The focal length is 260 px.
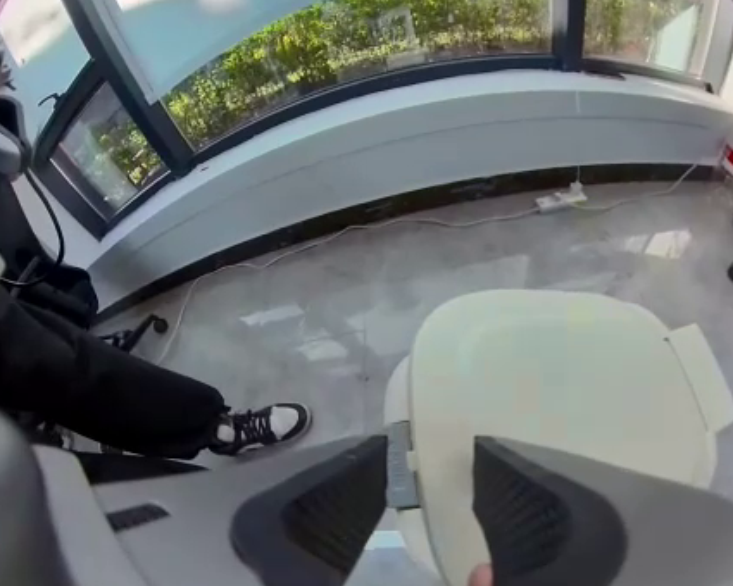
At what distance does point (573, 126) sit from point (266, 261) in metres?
1.244

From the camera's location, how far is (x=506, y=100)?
591mm

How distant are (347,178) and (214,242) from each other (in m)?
0.652

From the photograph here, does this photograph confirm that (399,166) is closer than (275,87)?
Yes

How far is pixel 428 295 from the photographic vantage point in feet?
2.376

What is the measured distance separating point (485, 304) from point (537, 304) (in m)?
0.042

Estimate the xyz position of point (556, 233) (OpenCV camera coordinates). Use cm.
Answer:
(59.1, -20.3, 68.0)

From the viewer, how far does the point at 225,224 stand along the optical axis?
102.7 cm

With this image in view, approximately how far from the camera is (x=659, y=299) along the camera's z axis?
1.415 ft

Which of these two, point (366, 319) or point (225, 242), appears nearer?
point (366, 319)

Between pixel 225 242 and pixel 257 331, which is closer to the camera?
pixel 257 331

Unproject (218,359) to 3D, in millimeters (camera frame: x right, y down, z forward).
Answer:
(-538, 227, 900)

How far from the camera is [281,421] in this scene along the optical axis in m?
0.616

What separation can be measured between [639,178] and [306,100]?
1.365 m

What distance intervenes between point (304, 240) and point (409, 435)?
1002mm

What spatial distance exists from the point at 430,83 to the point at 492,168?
382 millimetres

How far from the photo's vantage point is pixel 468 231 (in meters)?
0.809

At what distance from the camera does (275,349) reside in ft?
2.704

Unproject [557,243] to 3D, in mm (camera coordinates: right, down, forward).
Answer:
(579, -163, 658)

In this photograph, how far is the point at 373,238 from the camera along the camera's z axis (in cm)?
94.6

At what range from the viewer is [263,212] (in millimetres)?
981
